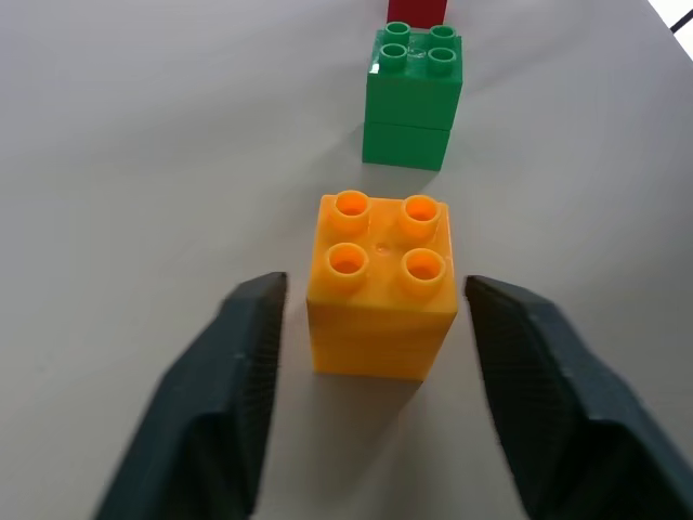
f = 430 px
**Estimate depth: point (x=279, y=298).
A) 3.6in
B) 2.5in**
A

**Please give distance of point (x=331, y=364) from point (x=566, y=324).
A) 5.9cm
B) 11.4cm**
A

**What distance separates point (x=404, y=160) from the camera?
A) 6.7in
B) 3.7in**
A

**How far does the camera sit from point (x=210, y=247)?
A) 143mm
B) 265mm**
A

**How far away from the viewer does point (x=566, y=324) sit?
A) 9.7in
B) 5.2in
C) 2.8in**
C

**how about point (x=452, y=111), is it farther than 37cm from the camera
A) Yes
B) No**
B

